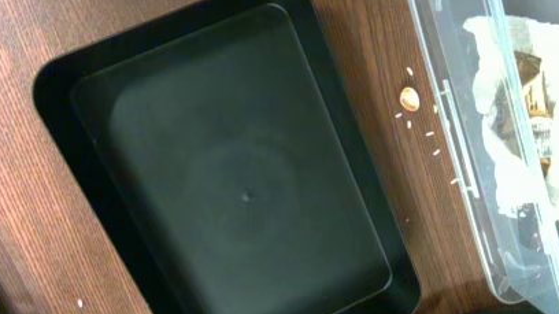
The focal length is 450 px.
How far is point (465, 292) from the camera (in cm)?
40.6
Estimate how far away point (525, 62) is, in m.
0.330
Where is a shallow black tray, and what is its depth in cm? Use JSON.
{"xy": [195, 110], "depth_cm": 32.9}
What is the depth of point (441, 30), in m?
0.349
